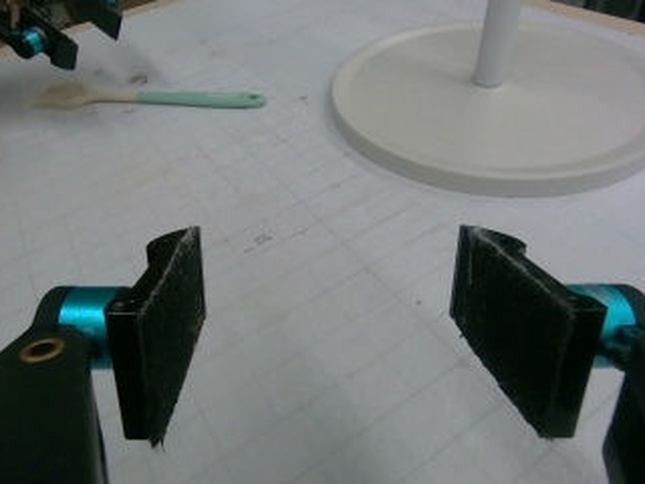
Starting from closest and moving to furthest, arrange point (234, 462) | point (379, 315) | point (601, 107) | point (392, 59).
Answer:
point (234, 462)
point (379, 315)
point (601, 107)
point (392, 59)

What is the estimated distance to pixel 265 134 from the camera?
11.61 inches

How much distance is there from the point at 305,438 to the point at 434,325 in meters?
0.070

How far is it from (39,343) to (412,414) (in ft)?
0.434

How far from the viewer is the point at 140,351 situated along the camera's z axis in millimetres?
67

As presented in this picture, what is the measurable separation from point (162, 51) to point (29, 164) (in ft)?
0.603

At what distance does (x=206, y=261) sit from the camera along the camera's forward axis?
8.56 inches

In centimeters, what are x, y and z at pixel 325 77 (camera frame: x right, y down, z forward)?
(0.2, -12.9, 34.5)

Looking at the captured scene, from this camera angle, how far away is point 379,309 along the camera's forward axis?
0.193 metres

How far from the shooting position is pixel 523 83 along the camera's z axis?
29.5 cm

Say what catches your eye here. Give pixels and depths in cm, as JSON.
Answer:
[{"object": "spatula", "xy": [160, 97], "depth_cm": 33.6}]

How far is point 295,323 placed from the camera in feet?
0.624

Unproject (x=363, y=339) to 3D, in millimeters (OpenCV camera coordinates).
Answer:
(17, 40, 183)

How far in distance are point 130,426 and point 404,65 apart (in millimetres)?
315

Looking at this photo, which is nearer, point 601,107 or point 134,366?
point 134,366

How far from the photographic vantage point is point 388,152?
255mm

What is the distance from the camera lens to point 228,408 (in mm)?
165
